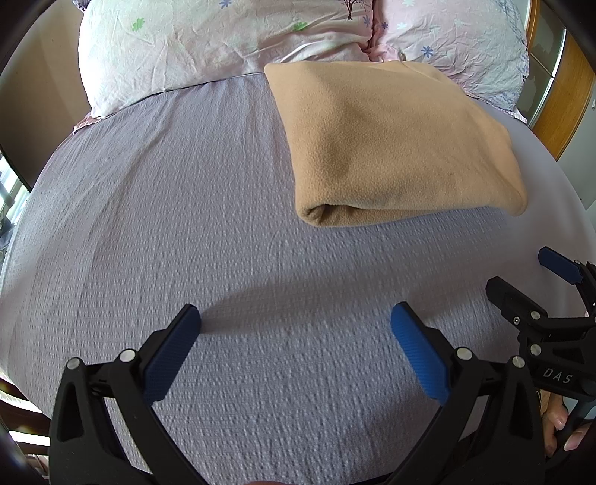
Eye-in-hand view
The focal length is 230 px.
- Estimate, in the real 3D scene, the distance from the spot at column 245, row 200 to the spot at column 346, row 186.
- 7.5 centimetres
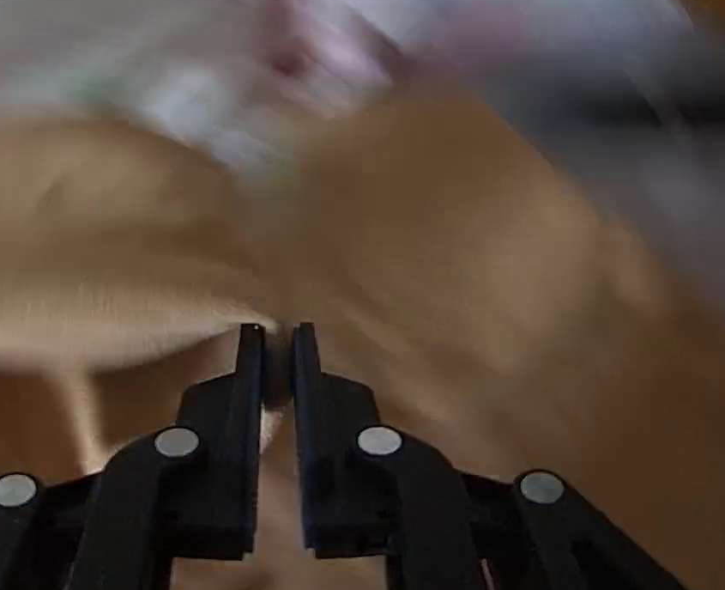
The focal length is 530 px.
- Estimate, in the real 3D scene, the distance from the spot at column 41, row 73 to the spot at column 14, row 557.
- 24.0 centimetres
